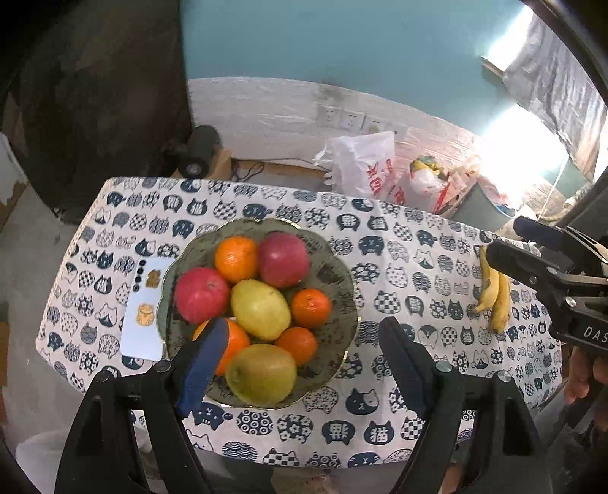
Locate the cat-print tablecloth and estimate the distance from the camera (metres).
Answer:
[399, 236], 0.371 metres

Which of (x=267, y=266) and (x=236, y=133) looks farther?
(x=236, y=133)

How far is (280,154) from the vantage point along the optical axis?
909mm

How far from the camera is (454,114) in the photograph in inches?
24.27

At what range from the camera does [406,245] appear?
36.6cm

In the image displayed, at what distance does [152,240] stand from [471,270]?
23.51 inches

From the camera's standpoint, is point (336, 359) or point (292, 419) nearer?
point (292, 419)

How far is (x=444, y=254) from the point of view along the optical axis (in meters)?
0.378

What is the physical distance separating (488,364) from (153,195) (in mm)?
684

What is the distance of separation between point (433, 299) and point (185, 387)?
369 mm

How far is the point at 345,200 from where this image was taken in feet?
1.292

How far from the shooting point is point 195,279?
0.832ft

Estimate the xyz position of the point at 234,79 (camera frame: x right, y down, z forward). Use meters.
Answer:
(-0.243, -0.630, 0.629)

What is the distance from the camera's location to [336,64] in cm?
56.3

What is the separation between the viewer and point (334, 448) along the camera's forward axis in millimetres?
201

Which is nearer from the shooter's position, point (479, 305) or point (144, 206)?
point (479, 305)

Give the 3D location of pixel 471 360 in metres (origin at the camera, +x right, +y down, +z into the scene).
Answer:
(0.282, 0.173, 0.285)

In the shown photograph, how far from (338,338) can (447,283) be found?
0.753 ft
